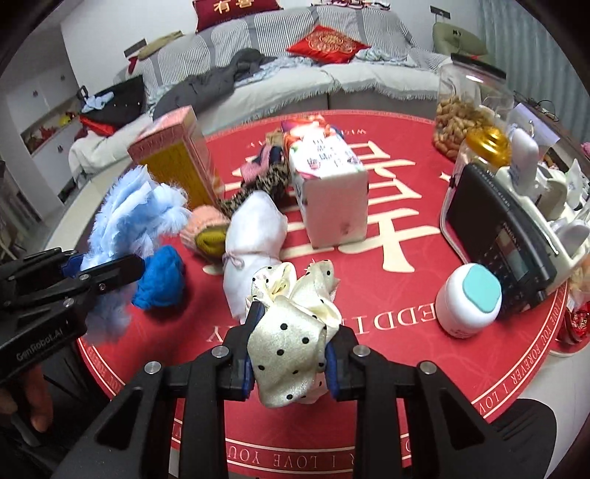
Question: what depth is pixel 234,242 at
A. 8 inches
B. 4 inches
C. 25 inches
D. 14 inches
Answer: A. 8 inches

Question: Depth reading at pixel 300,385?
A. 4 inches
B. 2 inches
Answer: A. 4 inches

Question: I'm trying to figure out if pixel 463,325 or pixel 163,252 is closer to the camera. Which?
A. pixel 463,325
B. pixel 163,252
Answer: A. pixel 463,325

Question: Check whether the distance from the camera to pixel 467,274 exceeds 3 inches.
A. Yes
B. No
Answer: A. Yes

